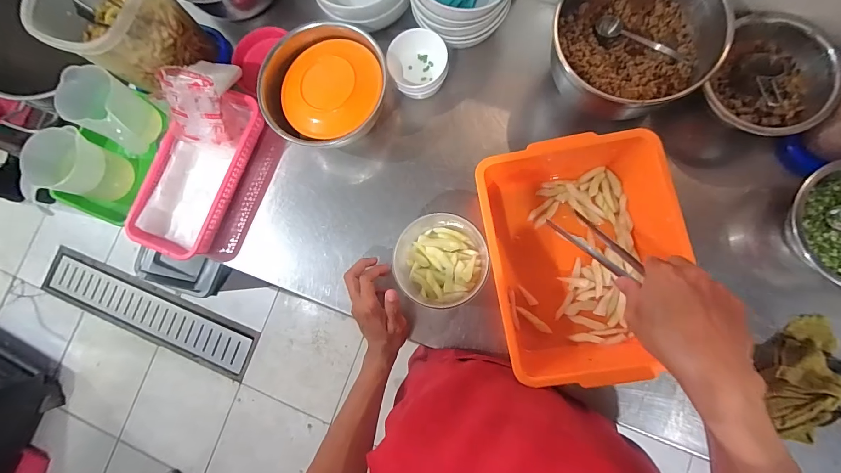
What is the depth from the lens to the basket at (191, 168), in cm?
60.0
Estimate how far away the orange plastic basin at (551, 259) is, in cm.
49.3
